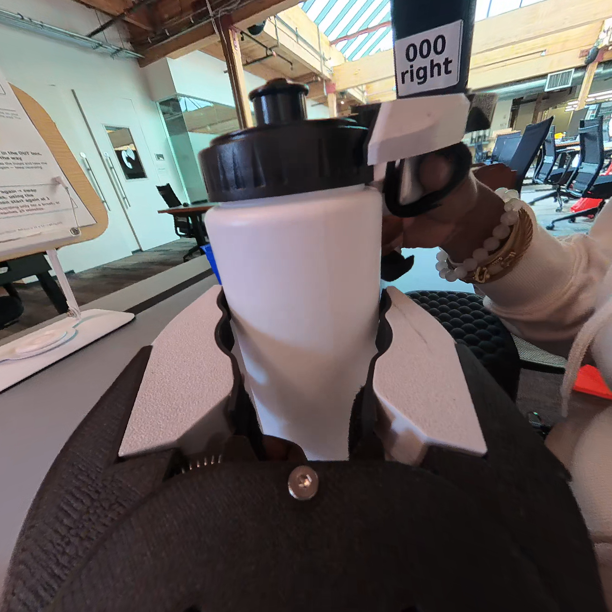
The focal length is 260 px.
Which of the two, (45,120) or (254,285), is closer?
(254,285)

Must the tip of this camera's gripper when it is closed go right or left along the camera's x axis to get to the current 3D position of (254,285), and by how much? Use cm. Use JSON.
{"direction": "left", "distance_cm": 1.8}

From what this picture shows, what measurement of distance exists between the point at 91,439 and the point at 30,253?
0.48 meters

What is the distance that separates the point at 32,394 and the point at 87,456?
0.38 m

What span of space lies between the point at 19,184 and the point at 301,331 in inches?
20.59

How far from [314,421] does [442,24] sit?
22.9 cm

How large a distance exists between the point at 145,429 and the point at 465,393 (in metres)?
0.08

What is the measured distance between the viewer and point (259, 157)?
7.5 centimetres

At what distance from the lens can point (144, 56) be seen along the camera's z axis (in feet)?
14.12

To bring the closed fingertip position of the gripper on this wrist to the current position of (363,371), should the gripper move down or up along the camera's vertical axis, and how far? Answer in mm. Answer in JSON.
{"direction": "down", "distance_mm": 39}

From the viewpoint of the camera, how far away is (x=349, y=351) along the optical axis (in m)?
0.11

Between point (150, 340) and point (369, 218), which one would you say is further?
point (150, 340)

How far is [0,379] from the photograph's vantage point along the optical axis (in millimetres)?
340

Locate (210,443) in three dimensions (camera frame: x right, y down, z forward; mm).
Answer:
(-25, 36, 67)

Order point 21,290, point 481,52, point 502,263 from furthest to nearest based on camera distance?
point 481,52, point 21,290, point 502,263

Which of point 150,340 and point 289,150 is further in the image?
point 150,340

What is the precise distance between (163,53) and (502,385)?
20.589ft

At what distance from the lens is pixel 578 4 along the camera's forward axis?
4.24 meters

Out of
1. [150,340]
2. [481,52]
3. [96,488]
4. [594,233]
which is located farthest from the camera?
[481,52]

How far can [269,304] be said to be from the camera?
95mm

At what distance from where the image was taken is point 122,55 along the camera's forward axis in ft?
13.49

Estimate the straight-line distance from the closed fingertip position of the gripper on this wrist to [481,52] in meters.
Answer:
7.62

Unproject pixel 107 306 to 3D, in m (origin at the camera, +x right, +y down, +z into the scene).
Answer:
(-0.420, 0.000, 0.544)

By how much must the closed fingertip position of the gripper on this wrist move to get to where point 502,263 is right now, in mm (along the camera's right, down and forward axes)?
(165, -26, 71)

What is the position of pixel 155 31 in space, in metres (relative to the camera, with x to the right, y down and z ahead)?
(-2.375, -4.339, 4.057)

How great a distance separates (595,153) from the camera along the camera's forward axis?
2.34m

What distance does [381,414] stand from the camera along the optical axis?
0.228 feet
